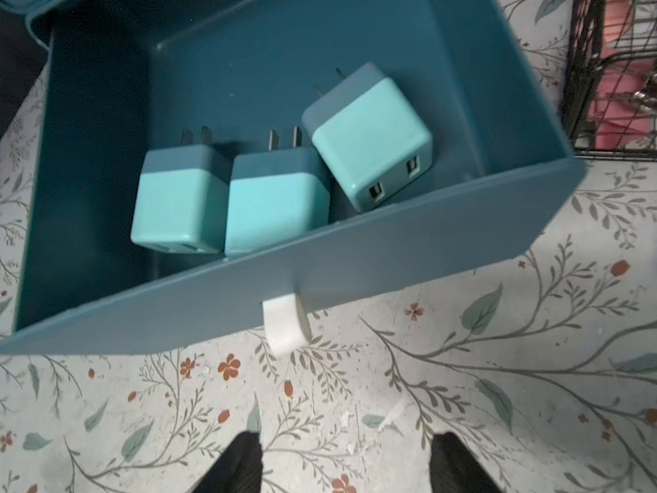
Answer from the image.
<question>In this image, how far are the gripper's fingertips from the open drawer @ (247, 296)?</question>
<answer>Around 5.7cm, I'd say.</answer>
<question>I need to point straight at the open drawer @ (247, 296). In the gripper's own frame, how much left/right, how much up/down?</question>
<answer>It's 3.7cm left and 2.5cm up in the gripper's frame.</answer>
